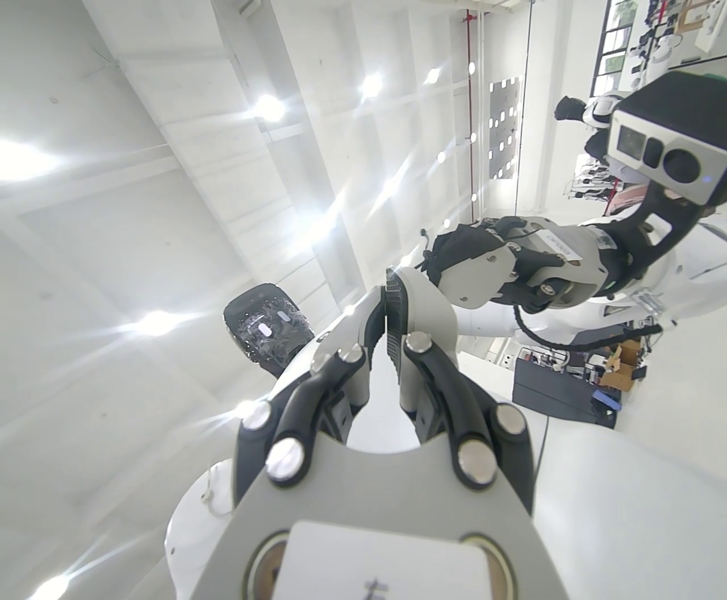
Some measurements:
What's the z-distance of the spot at (416,403) from the camera? In feet, please.
0.3

Do you think the spot at (120,525) or the spot at (667,58) is closer to the camera?
spot at (667,58)

How far is the spot at (122,401) from me, looking through this camera? In feet, please.
9.4

What distance separates the spot at (533,386) from the camera? In feet, please.
13.9

